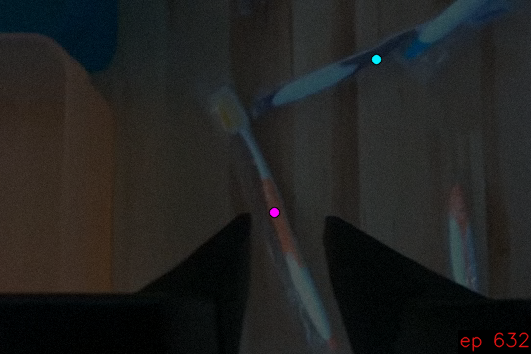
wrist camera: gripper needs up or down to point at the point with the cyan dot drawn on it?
up
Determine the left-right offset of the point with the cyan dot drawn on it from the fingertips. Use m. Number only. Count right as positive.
+0.070
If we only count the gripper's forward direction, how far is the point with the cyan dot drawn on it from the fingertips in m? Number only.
0.142
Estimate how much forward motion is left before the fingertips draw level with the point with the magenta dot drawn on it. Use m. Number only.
0.099
